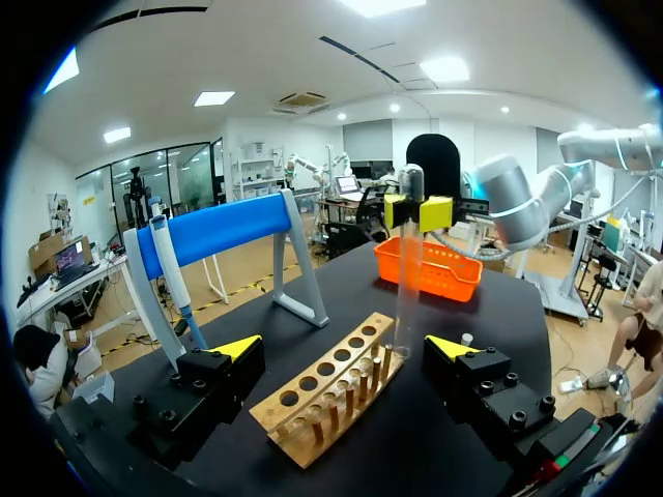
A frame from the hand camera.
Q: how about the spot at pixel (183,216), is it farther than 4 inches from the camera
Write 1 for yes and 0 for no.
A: 1
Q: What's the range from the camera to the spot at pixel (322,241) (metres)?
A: Looks like 3.035 metres.
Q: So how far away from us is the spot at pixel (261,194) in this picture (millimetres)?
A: About 4418 millimetres.
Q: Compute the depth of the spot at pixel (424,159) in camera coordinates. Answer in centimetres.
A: It's roughly 23.3 centimetres from the lens.
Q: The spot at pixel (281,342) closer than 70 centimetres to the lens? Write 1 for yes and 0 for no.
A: 1
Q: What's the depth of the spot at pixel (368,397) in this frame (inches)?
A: 10.7 inches from the camera.
